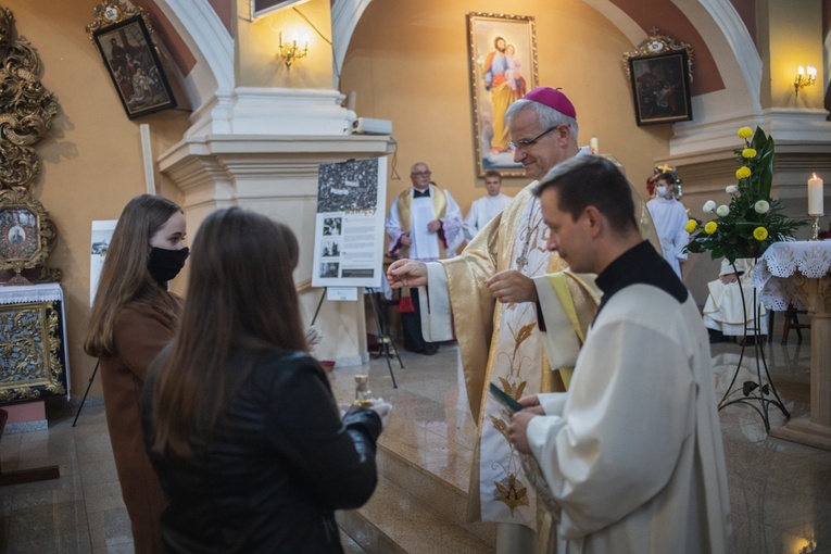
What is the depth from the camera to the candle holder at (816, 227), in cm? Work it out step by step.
Edge pixels: (816, 214), (816, 239)
Real size across the view ~ 14.0 cm
Apparent size = 239 - 214 = 25 px
Focal length ~ 770 px
Depth = focal length * real size / apparent size = 770 * 14.0 / 25 = 431.2 cm
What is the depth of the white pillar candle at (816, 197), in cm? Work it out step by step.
Edge pixels: (815, 173), (815, 216)
Real size across the view ~ 23.3 cm
Apparent size = 216 - 173 = 43 px
Depth = focal length * real size / apparent size = 770 * 23.3 / 43 = 417.2 cm
